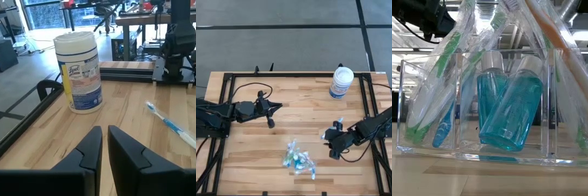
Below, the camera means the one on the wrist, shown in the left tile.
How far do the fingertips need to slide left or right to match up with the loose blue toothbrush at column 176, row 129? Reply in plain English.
The horizontal offset in the image from the tool tip to the loose blue toothbrush at column 176, row 129 is 18.7 cm right.
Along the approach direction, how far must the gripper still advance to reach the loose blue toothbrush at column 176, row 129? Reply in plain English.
The along-axis distance from the fingertips to the loose blue toothbrush at column 176, row 129 works out to 26.0 cm.
